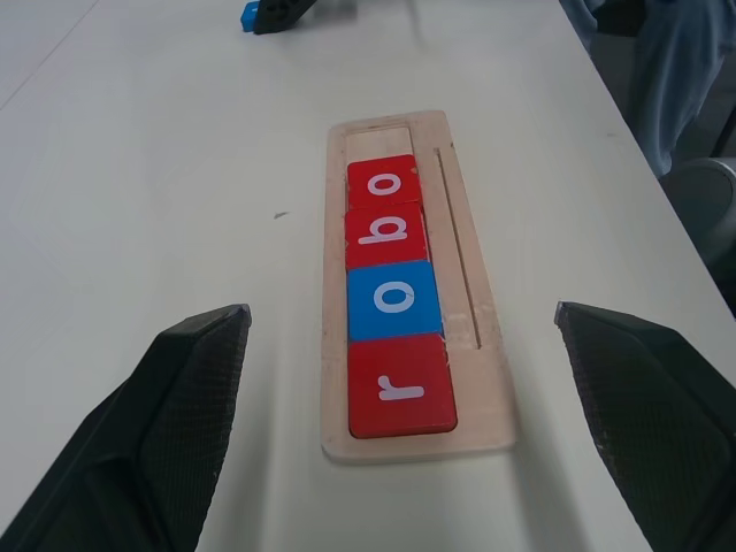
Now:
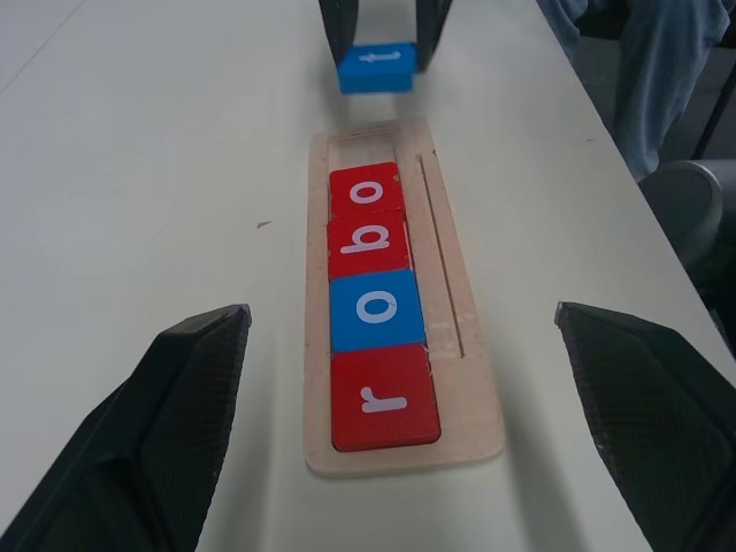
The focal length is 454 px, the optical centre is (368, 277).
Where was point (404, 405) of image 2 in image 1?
[421, 394]
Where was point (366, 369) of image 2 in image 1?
[383, 358]
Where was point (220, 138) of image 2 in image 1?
[238, 130]
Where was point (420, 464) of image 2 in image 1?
[436, 452]
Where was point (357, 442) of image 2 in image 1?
[373, 429]
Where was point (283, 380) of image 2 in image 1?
[300, 367]
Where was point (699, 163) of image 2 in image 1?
[720, 161]
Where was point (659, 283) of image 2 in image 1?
[678, 278]
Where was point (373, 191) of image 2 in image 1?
[390, 183]
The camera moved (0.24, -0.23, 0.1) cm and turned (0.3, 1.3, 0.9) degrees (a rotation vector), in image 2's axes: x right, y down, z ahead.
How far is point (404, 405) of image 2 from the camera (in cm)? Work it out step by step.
Same point in image 1: (421, 394)
Lens distortion: small
Without the rotation = (421, 394) rotated by (-0.3, -1.3, -0.9) degrees = (412, 395)
Shift in y = 395 − 405 = -10 px
Pixels from centre = 395 − 277 = 118 px
Depth = (focal length × move down − pixels from centre × move ahead) / shift = (454 × (-0.23) − 118 × 0.1) / (-10) = (-104.42 − 11.8) / (-10) = -116.22 / (-10) = 11.6 cm
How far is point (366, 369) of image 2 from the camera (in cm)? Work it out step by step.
Same point in image 1: (383, 358)
Lens distortion: small
Without the rotation = (383, 358) rotated by (-0.3, -1.3, -0.9) degrees = (374, 360)
Shift in y = 360 − 369 = -9 px, too small to triangulate
Estimated depth ≈ 13.0 cm
